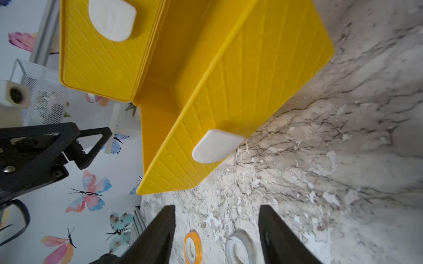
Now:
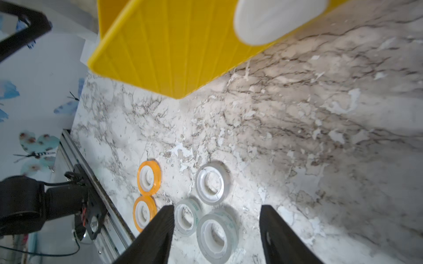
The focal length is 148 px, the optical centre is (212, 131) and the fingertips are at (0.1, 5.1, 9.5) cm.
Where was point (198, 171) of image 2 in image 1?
[226, 241]
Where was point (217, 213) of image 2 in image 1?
out of view
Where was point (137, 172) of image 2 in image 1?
[183, 244]
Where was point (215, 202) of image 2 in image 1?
out of view
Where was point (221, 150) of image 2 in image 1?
[242, 218]
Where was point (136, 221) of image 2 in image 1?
out of view
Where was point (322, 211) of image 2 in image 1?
out of view
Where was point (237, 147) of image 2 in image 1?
[253, 214]
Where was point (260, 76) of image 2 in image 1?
[257, 149]
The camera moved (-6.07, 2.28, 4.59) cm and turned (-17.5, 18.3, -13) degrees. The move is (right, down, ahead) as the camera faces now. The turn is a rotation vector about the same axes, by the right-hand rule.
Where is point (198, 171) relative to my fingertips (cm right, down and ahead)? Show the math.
Match in image 1: (226, 241)
Lens distortion: small
Without the rotation = (226, 241) rotated by (17.5, -18.3, 13) degrees = (162, 181)
Disparity in x = 162 − 198 = -36 px
Pixels from centre = 162 − 212 = -50 px
Depth = (focal length × move right − pixels from centre × move ahead) ÷ disparity = (148 × (-6.07) − (-50) × 4.59) ÷ (-36) = (-898.36 − (-229.5)) ÷ (-36) = -668.86 ÷ (-36) = 18.6 cm
Right of the camera ≈ -1.8 cm
Down from the camera ≈ 4.7 cm
From the fingertips = (right, down, depth) − fingertips = (-1.8, 4.7, 18.6) − (0.1, 5.1, 9.5) = (-1.9, -0.4, 9.1) cm
Between the fingers? no
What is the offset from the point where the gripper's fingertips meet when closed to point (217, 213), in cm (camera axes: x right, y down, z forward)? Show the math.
Match in image 1: out of view, so can't triangulate
Depth by eye ≈ 16.9 cm
Right of the camera ≈ 0.6 cm
Down from the camera ≈ 8.8 cm
From the fingertips = (right, down, depth) − fingertips = (0.6, 8.8, 16.9) − (0.1, 5.1, 9.5) = (0.5, 3.7, 7.4) cm
Between the fingers? no
